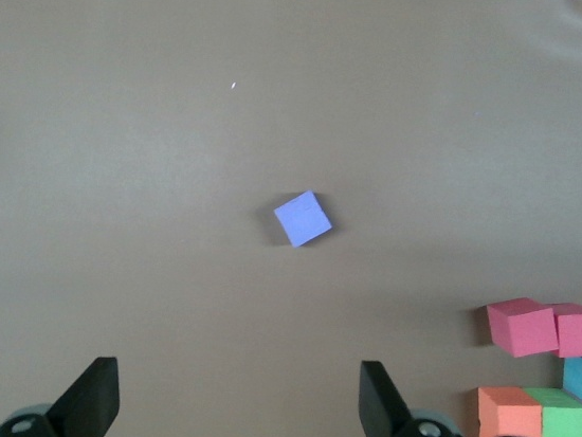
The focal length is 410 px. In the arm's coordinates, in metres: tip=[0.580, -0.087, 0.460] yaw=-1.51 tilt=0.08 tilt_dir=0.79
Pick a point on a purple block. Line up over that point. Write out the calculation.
Purple block: at (303, 219)
Where the gripper would land: (276, 258)
Gap right in the image ≈ 0.040 m
Gap up in the image ≈ 0.060 m
Image right, in the arm's axes = (cos(yaw), sin(yaw)) = (cos(-1.51), sin(-1.51)) = (0.061, -0.998)
Image up, in the arm's axes = (-sin(yaw), cos(yaw)) = (0.998, 0.061)
Move = gap right × image right + gap up × image up = 0.040 × (0.061, -0.998) + 0.060 × (0.998, 0.061) = (0.062, -0.036) m
New position = tip + move = (0.580, -0.087) + (0.062, -0.036) = (0.642, -0.123) m
Distance to move = √(0.062² + (-0.036)²) = 0.072 m
Lined up already (within 0.02 m)? 0.072 ≥ 0.02, so no
